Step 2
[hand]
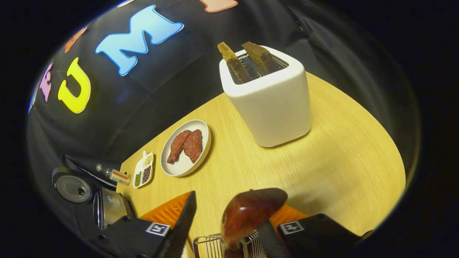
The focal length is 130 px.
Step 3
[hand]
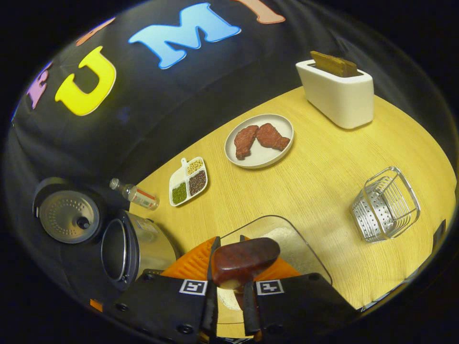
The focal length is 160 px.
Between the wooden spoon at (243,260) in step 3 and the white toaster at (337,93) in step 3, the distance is 35 centimeters.
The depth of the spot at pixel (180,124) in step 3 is 57 centimeters.
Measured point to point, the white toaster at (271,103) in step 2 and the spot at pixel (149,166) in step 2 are 49 centimeters apart.
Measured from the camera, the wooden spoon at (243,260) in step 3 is 6 centimeters away.
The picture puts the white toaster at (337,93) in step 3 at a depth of 22 centimeters.
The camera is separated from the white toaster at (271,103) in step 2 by 16 centimeters.
